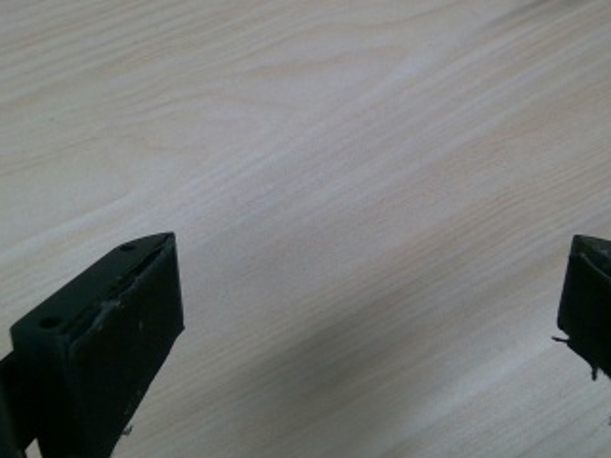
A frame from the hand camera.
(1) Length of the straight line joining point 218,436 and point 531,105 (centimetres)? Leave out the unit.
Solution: 17
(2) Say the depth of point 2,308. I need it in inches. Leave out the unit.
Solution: 6
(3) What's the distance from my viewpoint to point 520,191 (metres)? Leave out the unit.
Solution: 0.16
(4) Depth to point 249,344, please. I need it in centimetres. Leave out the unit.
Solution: 14
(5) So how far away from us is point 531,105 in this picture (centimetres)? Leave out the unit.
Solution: 17
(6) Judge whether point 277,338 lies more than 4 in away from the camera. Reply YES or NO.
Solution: YES
